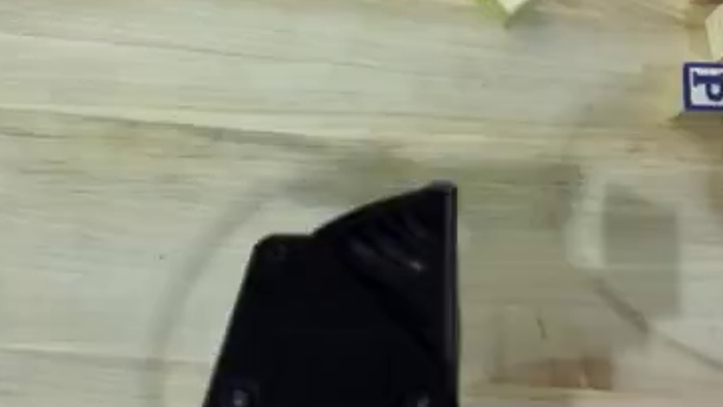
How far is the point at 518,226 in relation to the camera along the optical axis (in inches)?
17.22

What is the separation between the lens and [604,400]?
0.423 meters

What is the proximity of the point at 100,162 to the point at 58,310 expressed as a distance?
89mm

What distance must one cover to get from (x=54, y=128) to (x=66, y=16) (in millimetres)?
71

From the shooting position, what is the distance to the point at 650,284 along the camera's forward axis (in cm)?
42.8

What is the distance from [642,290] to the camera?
42.8cm

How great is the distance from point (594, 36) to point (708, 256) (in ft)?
0.509

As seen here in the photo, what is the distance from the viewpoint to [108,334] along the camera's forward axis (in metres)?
0.450

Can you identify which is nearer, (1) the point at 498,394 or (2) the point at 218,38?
(1) the point at 498,394

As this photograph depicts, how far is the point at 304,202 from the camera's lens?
1.473 feet

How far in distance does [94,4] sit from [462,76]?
0.232 m

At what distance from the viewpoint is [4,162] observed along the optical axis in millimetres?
465

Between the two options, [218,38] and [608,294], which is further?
[218,38]

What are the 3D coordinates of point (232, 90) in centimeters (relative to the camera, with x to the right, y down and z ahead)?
(-7.8, -7.0, 46.0)

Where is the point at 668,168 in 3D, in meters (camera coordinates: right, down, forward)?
(0.192, -0.021, 0.434)

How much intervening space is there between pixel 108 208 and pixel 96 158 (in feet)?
0.103

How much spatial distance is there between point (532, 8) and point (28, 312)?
1.156ft

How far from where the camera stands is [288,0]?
464mm

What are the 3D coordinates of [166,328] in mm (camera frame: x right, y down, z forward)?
(-111, 72, 448)

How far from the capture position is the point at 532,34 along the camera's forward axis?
1.474 ft
